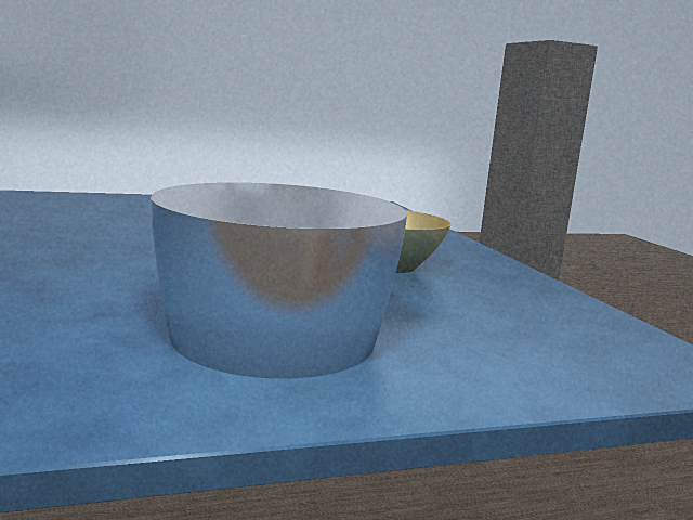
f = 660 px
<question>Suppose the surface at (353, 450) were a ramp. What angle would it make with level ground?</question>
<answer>approx. 90°</answer>
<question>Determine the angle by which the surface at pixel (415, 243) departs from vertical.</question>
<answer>approx. 26°</answer>
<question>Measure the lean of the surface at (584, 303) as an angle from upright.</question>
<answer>approx. 90°</answer>
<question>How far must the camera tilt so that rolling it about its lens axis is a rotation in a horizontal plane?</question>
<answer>approx. 76°</answer>
